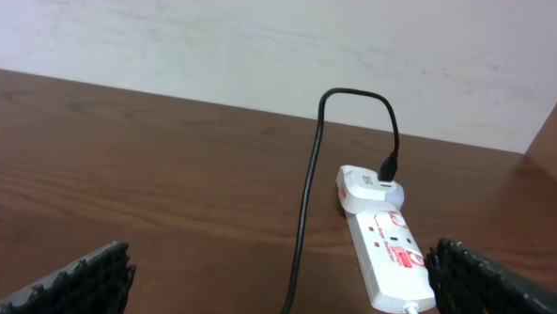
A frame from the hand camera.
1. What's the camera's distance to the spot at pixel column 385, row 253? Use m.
0.295 m.
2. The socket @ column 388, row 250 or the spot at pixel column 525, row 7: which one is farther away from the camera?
The spot at pixel column 525, row 7.
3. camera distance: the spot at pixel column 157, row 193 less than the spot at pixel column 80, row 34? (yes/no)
Yes.
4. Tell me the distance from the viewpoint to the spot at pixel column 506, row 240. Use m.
0.380 m.
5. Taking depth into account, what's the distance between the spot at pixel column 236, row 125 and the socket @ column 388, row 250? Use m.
0.339 m.
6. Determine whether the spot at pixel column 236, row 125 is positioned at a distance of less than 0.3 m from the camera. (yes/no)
No.
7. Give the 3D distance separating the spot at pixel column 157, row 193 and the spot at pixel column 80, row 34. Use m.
0.391 m.
